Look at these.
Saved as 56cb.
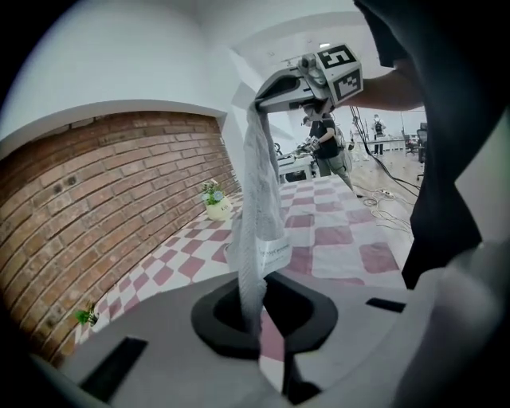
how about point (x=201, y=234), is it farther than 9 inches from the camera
yes
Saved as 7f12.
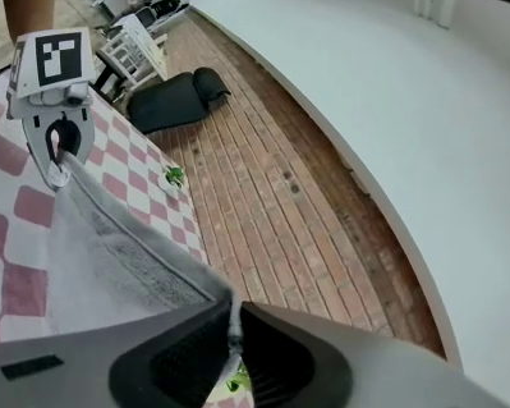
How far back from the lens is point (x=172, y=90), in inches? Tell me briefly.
Close to 41.0 inches.
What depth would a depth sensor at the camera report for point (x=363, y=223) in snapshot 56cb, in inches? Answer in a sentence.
Its depth is about 9.4 inches.
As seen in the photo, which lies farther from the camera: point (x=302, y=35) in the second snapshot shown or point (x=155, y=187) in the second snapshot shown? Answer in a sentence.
Point (x=302, y=35) in the second snapshot shown is further.
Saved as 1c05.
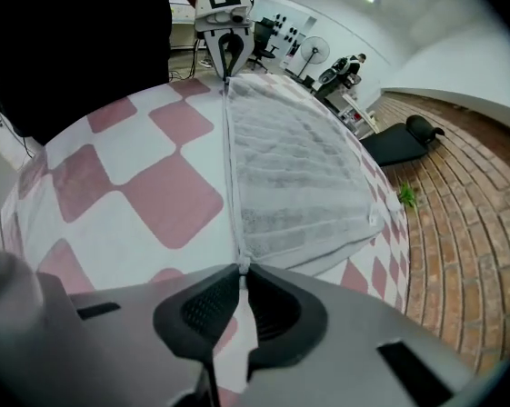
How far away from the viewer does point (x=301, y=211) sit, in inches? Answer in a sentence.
It's roughly 6.5 inches from the lens.
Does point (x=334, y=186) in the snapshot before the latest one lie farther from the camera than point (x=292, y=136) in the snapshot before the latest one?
no
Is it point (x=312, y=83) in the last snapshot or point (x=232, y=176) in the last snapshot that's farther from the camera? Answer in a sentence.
Point (x=312, y=83) in the last snapshot is the farther one.
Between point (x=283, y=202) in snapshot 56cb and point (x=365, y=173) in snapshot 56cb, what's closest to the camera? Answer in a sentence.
Point (x=283, y=202) in snapshot 56cb is closer to the camera.
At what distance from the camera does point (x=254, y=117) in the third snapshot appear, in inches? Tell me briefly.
8.1 inches, roughly.
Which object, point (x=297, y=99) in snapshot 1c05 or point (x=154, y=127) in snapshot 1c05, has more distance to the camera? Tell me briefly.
Point (x=297, y=99) in snapshot 1c05, by depth.
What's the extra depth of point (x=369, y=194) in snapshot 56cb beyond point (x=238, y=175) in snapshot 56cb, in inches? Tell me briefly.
18.1 inches behind.
